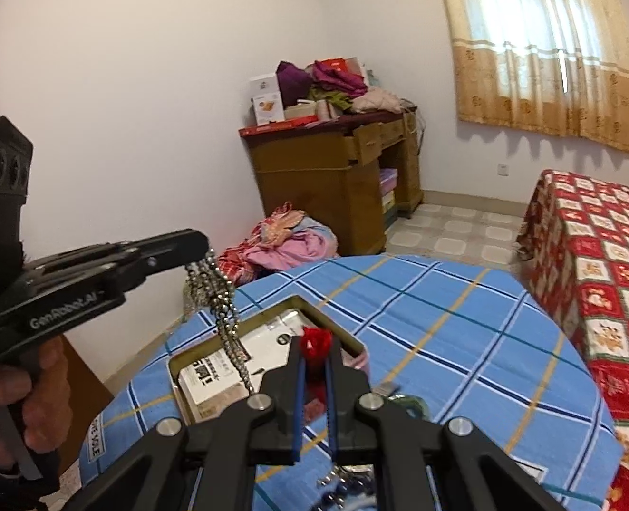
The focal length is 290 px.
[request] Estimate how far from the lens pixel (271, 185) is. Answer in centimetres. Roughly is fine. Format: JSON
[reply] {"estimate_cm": 149}
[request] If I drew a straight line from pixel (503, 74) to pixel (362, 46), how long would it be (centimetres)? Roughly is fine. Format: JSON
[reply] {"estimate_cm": 106}
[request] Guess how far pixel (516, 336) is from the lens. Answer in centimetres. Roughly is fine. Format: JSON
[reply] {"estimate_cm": 28}
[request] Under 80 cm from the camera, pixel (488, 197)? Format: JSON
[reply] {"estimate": false}
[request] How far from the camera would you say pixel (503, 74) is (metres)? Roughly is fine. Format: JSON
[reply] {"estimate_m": 1.33}
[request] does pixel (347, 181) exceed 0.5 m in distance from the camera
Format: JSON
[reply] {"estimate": true}
